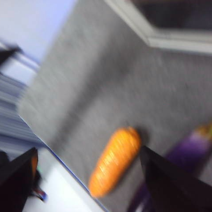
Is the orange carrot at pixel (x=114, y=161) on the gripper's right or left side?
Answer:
right
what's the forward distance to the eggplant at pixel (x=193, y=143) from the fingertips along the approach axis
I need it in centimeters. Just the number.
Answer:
14.3
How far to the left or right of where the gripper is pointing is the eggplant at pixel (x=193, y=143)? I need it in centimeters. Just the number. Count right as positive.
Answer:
+15.0
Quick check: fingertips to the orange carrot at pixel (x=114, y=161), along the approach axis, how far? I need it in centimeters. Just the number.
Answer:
16.8
